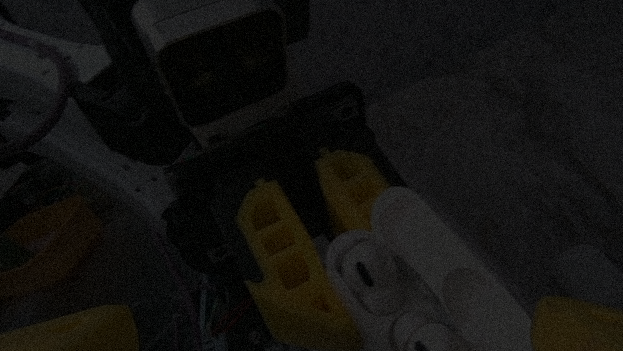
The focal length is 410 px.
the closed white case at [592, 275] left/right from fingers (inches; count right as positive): 8.3
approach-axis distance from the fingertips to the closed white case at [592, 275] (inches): 7.3
